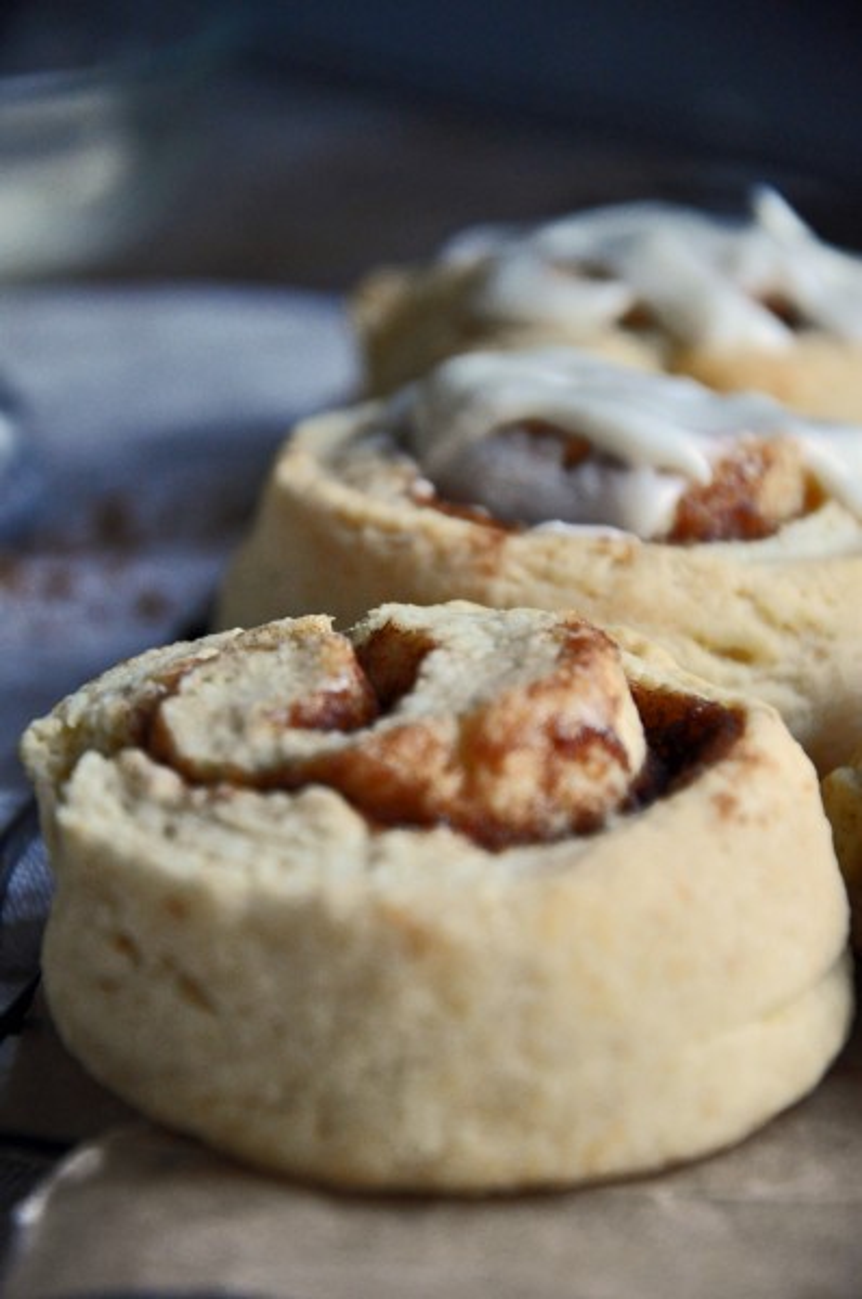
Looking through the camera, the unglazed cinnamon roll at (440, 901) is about 25.9 centimeters away.
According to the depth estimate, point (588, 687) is 27.8 centimeters from the camera.
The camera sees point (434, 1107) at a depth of 26.0 centimeters.
